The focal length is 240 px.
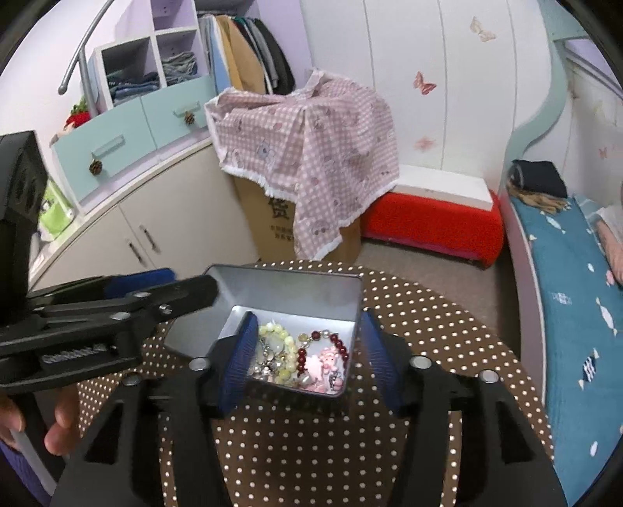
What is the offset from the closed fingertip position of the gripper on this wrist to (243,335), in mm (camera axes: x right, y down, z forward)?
(-28, -5, -33)

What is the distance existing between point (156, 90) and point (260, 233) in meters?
0.838

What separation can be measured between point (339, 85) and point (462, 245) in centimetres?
101.1

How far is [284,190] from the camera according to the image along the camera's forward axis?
30.33 inches

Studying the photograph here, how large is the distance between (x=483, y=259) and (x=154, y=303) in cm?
136.7

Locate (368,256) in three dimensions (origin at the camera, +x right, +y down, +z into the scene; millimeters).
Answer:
(347, -24, 1316)

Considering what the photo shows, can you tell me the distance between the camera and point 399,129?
114.7 centimetres

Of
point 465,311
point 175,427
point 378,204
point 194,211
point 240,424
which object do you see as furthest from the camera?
point 378,204

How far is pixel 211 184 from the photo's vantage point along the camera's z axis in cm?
91.0

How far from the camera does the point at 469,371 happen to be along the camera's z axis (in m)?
0.161

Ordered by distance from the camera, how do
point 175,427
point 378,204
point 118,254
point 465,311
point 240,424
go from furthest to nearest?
point 378,204 > point 118,254 > point 465,311 > point 240,424 > point 175,427

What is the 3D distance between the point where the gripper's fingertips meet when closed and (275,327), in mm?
105

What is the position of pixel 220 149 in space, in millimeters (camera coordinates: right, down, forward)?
(-339, -440, 843)

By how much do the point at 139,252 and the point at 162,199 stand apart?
0.206 m

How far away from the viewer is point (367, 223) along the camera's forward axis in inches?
49.62

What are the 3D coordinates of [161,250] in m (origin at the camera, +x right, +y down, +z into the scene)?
(-0.538, -0.036, 0.777)

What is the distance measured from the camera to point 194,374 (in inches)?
2.65

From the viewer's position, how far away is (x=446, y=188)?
0.996 metres

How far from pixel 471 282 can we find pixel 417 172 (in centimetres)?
65.9

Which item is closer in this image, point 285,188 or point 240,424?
point 240,424

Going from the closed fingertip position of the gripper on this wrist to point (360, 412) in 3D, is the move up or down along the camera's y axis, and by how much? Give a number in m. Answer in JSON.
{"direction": "down", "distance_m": 0.084}

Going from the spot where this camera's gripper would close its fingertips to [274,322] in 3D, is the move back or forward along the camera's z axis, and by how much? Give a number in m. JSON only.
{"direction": "forward", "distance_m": 0.104}

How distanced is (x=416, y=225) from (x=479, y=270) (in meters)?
0.458

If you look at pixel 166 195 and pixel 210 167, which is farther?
pixel 210 167

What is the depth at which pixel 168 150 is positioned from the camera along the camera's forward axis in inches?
31.02

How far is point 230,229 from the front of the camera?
1.084 metres
